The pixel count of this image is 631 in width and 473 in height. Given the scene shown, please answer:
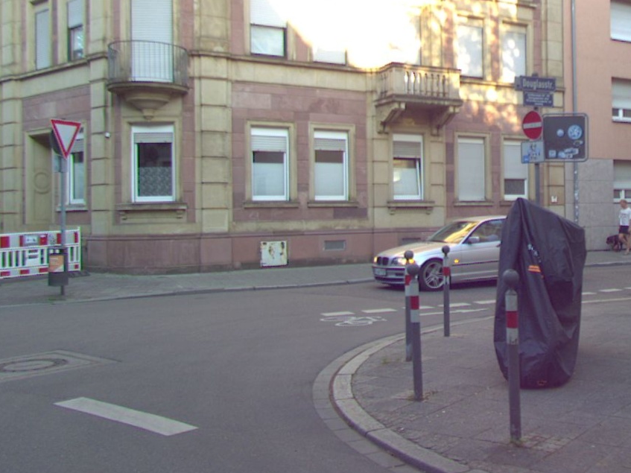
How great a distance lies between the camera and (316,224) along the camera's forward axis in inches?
773

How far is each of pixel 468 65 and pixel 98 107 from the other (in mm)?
10170

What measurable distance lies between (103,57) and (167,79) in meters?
1.60

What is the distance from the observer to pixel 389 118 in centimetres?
1957

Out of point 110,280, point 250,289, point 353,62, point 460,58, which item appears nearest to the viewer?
point 250,289

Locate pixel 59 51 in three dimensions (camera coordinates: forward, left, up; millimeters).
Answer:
(20489, 6484, 4684)

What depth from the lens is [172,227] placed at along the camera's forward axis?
60.1 ft

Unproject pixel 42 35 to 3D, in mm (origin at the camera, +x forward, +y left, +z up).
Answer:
(21375, 7193, 5299)

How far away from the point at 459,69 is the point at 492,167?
119 inches

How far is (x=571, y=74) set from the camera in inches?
896

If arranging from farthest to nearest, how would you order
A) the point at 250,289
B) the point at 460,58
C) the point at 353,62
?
the point at 460,58 > the point at 353,62 > the point at 250,289

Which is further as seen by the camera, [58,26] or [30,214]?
[30,214]

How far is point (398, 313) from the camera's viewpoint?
11315 mm

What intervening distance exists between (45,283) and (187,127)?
180 inches

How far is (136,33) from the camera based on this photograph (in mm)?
18519

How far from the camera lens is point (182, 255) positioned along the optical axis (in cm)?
1834

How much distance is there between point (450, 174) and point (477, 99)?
245 centimetres

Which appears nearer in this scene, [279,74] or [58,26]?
[279,74]

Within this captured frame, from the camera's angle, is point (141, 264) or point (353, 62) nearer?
point (141, 264)

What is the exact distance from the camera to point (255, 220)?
19.1m

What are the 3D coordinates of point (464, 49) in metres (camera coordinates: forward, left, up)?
(21.48, -4.39, 5.40)

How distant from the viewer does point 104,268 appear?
1880 cm

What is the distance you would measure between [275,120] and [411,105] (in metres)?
3.64
